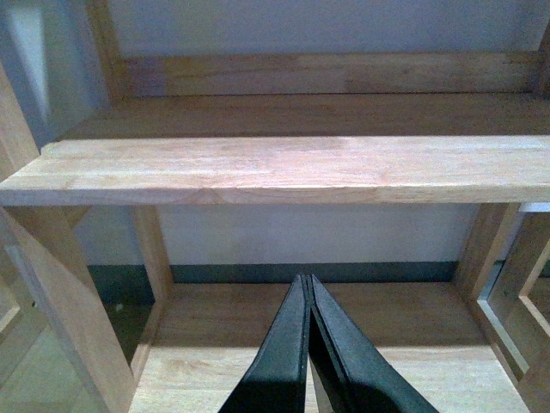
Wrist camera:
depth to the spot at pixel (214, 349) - 0.610 m
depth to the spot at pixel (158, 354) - 0.608 m
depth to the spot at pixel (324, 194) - 0.276 m
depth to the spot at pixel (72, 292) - 0.379 m
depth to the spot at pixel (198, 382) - 0.561 m
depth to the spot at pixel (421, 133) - 0.368 m
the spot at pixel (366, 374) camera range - 0.063 m
